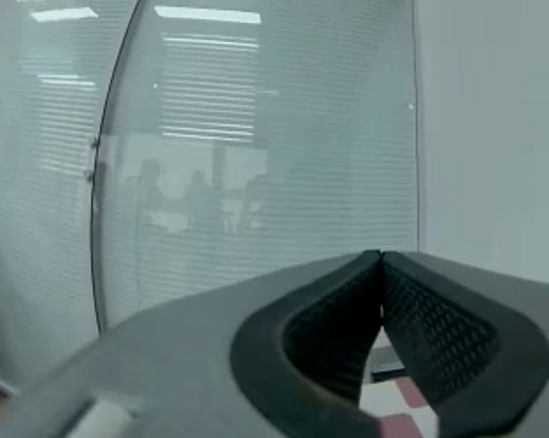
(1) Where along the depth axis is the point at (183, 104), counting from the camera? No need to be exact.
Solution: 83 cm.
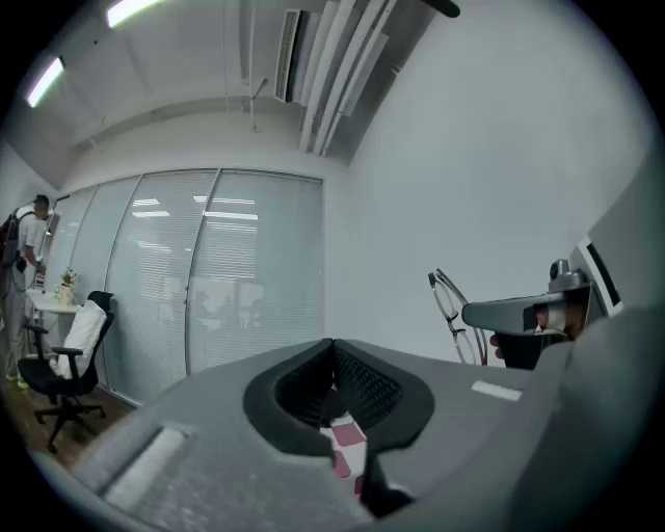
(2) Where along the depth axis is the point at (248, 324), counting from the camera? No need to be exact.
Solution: 104 cm.
